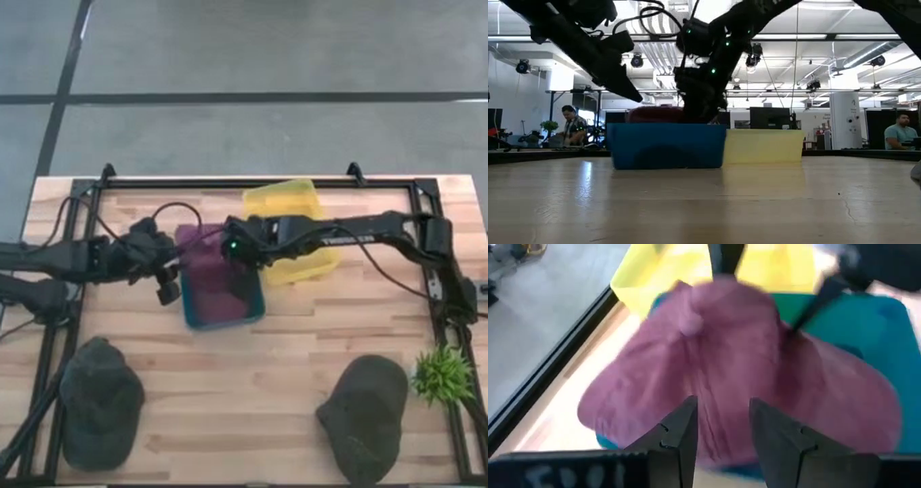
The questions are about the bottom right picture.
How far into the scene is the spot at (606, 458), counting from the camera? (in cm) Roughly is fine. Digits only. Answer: 4
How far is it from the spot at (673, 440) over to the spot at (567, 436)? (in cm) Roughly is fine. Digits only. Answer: 25
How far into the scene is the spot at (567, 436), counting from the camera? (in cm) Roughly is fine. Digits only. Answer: 25
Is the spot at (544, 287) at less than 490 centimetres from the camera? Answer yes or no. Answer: yes
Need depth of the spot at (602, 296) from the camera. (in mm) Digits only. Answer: 362
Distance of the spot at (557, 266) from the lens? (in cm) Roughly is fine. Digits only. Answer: 215
